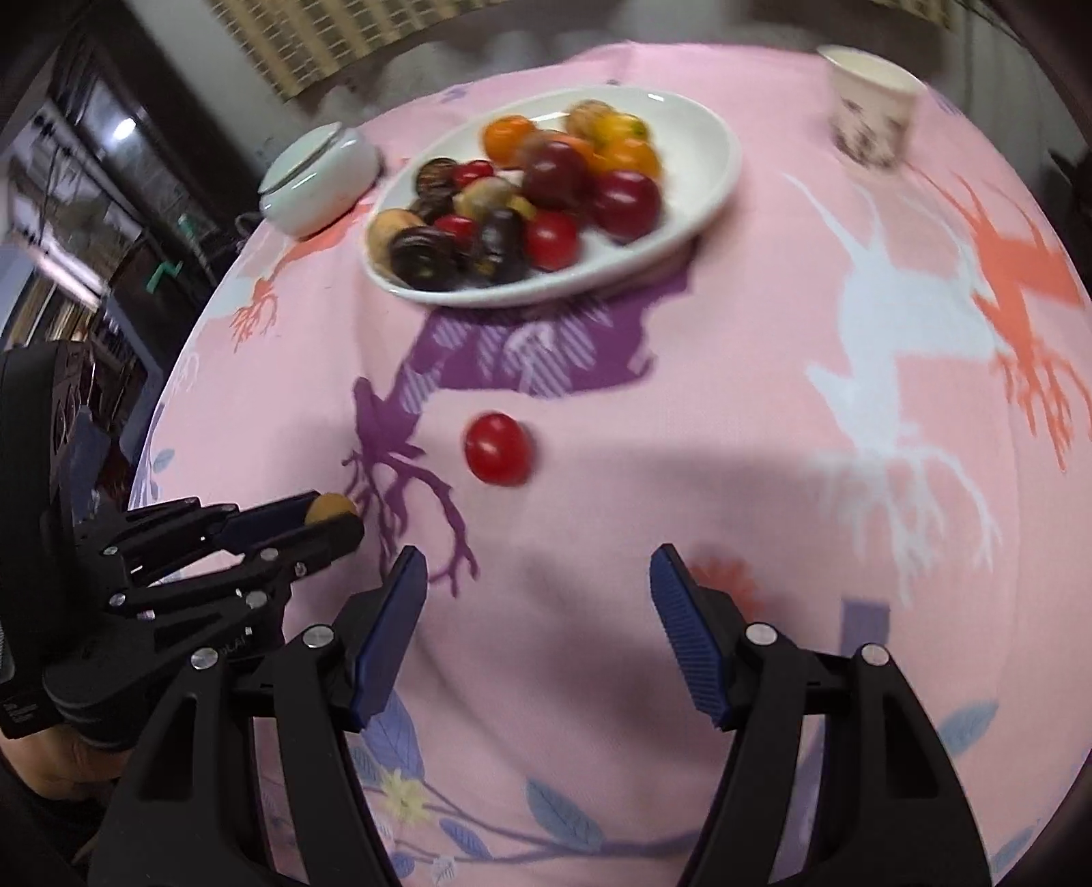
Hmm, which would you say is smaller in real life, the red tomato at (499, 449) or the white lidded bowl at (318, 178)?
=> the red tomato
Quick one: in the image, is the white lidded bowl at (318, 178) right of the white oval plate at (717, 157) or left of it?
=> left
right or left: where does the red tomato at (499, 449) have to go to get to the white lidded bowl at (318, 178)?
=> left
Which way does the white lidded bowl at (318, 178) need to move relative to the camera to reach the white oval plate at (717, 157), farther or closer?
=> closer
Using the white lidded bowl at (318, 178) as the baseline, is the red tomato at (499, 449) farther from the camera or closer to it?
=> closer
